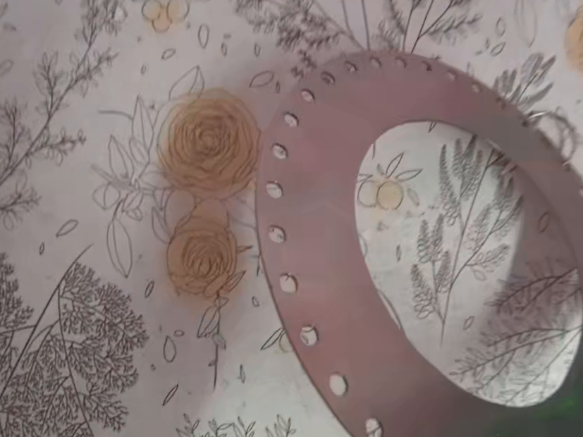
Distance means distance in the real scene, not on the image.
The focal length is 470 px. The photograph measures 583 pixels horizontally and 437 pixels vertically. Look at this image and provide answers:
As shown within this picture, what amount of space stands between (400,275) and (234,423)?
80 millimetres

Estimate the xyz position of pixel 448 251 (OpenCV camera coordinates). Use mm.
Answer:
(61, 12, 176)

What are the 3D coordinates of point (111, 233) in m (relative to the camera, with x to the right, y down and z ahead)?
(-0.066, 0.006, 0.187)

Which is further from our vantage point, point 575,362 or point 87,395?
point 87,395

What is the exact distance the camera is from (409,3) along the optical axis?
18.8 centimetres

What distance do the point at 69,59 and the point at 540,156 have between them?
18.5 centimetres

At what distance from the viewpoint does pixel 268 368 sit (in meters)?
0.177

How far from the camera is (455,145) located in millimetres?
180

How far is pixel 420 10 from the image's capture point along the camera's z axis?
7.38 inches

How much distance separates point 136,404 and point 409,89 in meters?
0.148

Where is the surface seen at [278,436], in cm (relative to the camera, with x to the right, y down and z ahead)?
(-0.4, 7.5, 17.4)

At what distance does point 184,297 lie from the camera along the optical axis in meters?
0.182

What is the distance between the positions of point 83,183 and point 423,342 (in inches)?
5.51

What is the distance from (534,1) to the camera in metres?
0.184

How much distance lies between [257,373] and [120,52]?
12.6 centimetres

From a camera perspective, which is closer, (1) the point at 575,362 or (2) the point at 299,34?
(1) the point at 575,362

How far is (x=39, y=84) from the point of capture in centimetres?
19.6

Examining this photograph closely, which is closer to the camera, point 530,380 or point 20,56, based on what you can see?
point 530,380

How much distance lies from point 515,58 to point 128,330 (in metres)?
0.179

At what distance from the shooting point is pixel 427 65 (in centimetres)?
17.6

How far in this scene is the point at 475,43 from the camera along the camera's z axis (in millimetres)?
184
